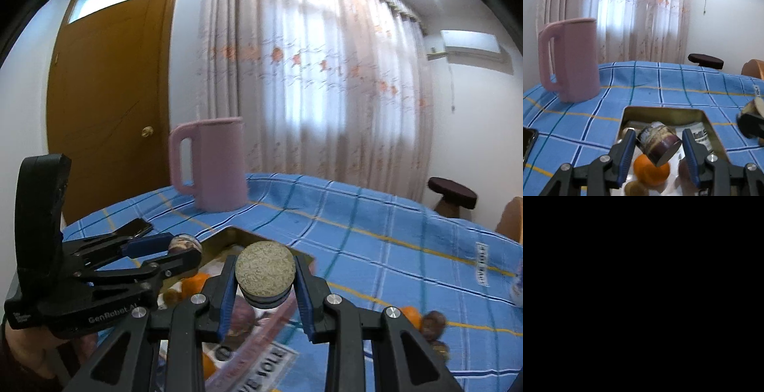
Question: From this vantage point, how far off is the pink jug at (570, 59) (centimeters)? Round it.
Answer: 29

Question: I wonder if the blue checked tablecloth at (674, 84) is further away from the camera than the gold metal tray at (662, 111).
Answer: yes

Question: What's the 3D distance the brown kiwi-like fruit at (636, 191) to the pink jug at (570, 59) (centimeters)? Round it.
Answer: 31

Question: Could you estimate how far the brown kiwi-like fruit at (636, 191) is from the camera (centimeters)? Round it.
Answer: 13

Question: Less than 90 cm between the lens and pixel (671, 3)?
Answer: no

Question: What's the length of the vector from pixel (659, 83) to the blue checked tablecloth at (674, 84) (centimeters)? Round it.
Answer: 5

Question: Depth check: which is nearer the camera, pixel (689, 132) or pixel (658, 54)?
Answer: pixel (689, 132)

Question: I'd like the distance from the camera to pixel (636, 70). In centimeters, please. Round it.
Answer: 44

